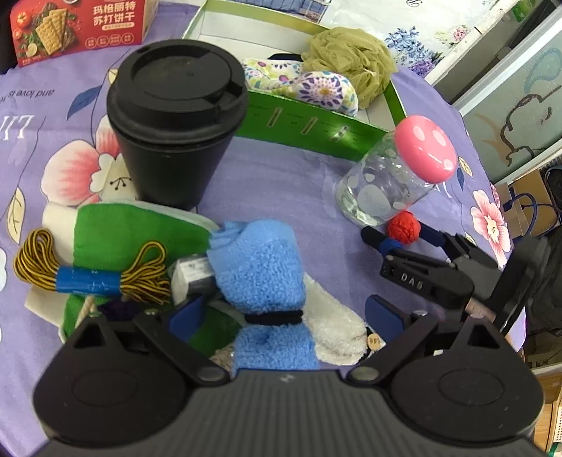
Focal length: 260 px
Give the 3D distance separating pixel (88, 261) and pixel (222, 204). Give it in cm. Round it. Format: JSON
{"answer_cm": 13}
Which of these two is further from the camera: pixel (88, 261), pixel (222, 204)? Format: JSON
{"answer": "pixel (222, 204)"}
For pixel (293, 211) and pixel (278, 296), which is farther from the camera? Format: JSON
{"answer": "pixel (293, 211)"}
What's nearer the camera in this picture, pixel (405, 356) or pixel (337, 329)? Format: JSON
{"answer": "pixel (405, 356)"}
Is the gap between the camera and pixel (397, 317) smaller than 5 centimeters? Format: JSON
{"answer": false}
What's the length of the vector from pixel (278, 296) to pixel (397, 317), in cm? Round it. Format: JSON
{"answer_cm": 6}
